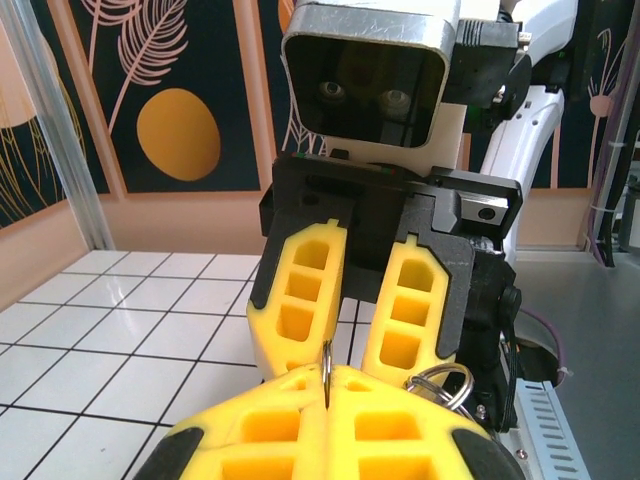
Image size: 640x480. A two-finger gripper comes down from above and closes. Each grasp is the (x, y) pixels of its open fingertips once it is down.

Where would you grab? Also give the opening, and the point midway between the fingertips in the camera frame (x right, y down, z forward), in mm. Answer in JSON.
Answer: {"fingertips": [[540, 339], [563, 339]], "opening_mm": 28, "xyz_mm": [299, 124, 501]}

